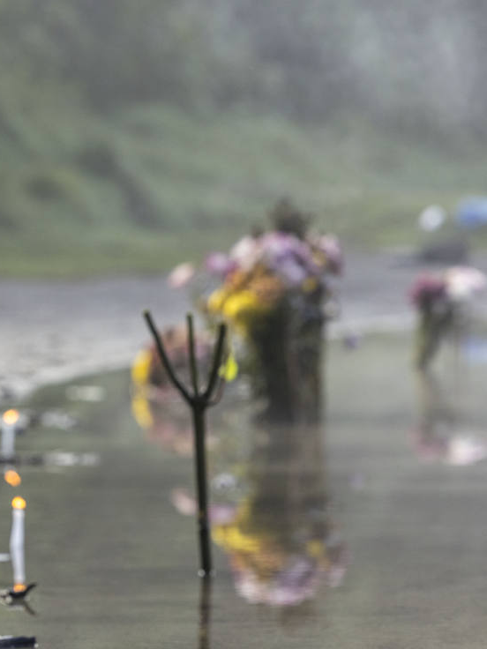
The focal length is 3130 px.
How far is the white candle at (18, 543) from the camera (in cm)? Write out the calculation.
Endpoints: (17, 496), (18, 592)
True size: about 29.7 cm
Size in the image = sqrt((18 - 17)^2 + (592 - 496)^2) = 96 px
Depth = focal length * true size / size in the image = 3130 * 29.7 / 96 = 968.3 cm
